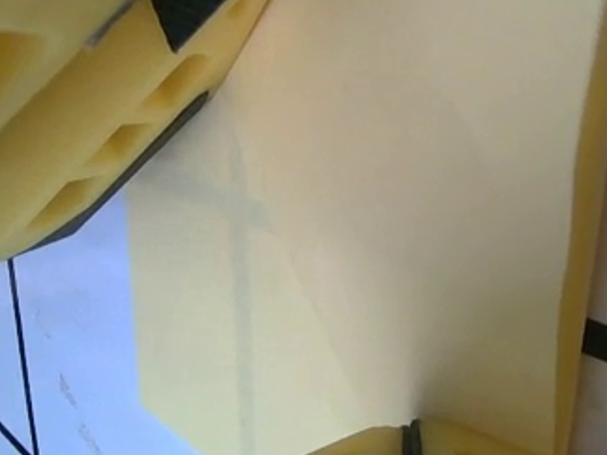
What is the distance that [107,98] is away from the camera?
91 millimetres

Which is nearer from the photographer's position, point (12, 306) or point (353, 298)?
point (353, 298)

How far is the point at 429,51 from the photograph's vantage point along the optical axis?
3.12 inches

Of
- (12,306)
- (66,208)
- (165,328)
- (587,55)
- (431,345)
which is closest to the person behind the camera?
(587,55)

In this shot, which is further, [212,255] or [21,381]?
[21,381]

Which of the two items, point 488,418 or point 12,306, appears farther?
point 12,306

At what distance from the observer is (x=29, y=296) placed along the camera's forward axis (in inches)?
7.69

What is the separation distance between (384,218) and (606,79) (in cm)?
3.4

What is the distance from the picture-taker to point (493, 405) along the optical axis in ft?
0.277

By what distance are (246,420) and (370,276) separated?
0.148 ft

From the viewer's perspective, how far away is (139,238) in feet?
0.467

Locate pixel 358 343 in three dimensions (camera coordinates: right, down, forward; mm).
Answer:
(8, 16, 100)

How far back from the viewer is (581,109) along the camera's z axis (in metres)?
0.068

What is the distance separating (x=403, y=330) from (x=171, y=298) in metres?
0.058

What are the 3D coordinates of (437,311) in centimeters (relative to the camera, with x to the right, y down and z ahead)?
(1.6, 1.0, 8.7)

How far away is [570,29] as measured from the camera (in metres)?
0.066

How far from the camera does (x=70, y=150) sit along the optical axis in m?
0.094

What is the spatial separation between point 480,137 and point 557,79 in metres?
0.011

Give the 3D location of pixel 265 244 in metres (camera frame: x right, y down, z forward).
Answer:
(-0.005, 0.002, 0.111)

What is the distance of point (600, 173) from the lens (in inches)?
2.68

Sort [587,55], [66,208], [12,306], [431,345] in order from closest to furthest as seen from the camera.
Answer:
[587,55] → [431,345] → [66,208] → [12,306]

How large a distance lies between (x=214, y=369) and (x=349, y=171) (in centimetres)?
5.4

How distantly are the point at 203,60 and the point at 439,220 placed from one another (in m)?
0.039
